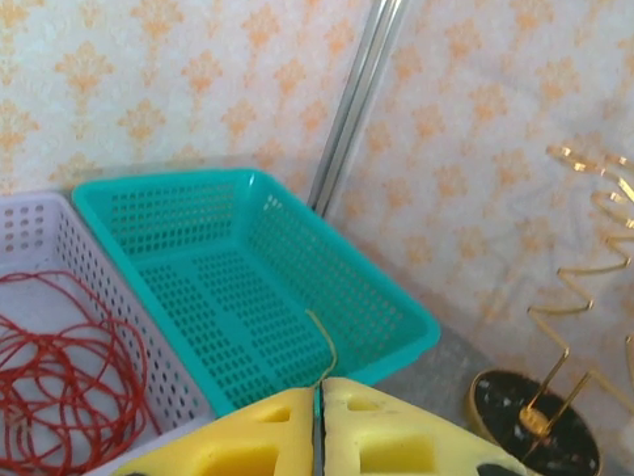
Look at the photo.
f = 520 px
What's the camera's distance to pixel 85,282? 21.1 in
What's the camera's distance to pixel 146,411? 18.4 in
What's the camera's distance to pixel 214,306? 24.1 in
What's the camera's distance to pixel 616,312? 24.5 in
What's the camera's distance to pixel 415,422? 2.9 in
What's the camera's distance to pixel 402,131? 30.8 in
